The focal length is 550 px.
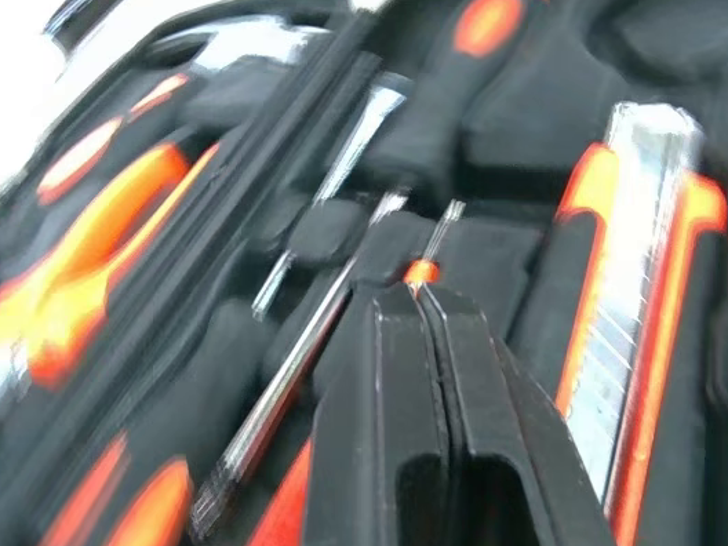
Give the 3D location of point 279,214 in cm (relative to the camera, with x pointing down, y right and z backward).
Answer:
(-1.6, -2.3, -15.2)

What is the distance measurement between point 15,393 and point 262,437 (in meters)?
0.077

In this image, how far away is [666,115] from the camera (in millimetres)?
124

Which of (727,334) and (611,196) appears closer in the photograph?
(727,334)

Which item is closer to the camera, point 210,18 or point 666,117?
point 666,117

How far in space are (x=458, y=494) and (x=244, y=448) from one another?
0.067 m

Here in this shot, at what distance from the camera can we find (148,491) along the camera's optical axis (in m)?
0.110

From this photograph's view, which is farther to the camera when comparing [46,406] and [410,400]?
[46,406]

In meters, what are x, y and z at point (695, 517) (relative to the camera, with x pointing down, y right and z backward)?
(0.037, 0.050, -0.081)

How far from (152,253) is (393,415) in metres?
0.115

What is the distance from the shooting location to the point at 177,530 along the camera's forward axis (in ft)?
0.353

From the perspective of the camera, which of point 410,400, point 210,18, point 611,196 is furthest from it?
point 210,18

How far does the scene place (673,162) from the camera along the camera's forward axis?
0.378 ft

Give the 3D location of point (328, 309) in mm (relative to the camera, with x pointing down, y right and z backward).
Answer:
(9, -8, -127)

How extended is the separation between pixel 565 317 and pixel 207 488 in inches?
3.14

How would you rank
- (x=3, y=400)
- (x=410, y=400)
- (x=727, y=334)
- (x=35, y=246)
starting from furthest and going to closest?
(x=35, y=246) → (x=3, y=400) → (x=727, y=334) → (x=410, y=400)

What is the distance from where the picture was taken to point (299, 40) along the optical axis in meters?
0.196

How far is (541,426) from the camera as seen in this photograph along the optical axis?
6.4cm

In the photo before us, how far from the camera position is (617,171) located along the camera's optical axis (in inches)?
4.67

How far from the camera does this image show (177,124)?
19.7 centimetres

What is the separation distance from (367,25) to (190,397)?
0.133m

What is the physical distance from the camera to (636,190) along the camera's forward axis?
0.375 feet
